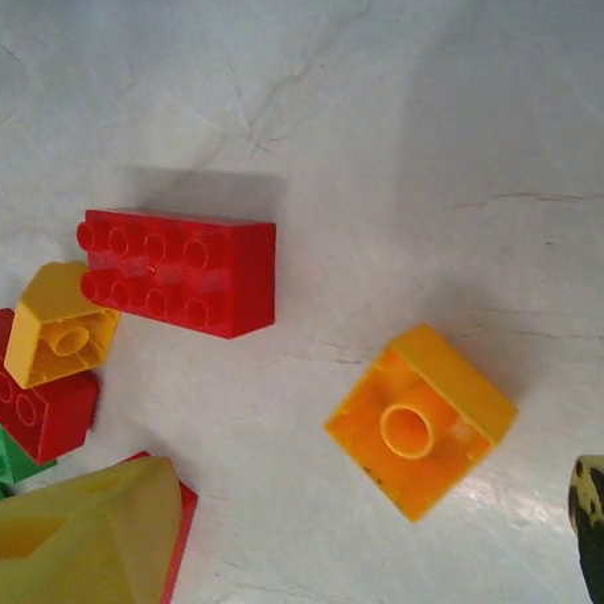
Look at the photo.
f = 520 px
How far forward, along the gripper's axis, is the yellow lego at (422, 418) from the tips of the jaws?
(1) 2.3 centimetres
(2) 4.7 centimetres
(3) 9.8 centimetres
1
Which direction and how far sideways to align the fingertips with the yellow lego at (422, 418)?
right 1.1 centimetres
